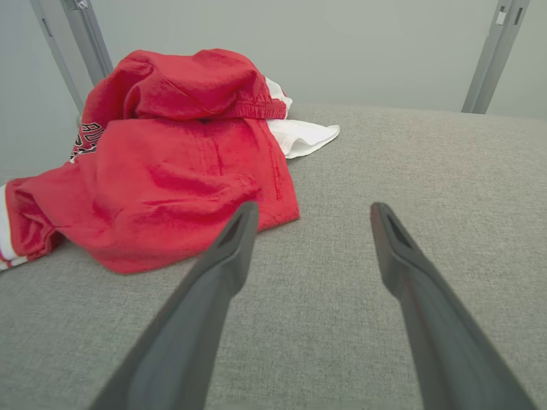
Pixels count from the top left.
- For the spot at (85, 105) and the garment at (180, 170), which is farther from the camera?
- the spot at (85, 105)
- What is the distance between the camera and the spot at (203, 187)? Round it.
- 23 cm
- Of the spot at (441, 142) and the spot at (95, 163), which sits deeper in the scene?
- the spot at (441, 142)
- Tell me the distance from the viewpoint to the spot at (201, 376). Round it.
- 7 cm
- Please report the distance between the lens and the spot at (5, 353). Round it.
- 18 cm
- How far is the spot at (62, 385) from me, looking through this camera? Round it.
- 17 cm
